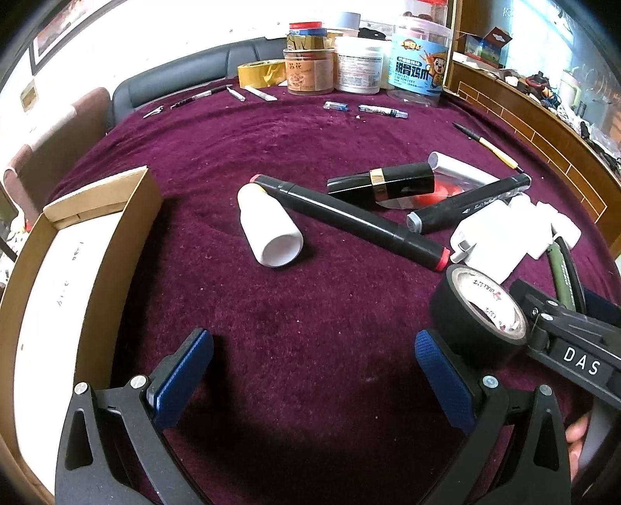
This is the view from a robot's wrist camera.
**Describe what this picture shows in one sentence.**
A gripper with blue-padded jaws is over a table covered in dark purple cloth, with markers, a roll of black tape, white containers, tubs and an open cardboard box on it.

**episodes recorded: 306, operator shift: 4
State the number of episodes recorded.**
306 episodes

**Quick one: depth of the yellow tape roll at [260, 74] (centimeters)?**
About 33.8 cm

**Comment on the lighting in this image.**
Bright, with overexposed areas in the background.

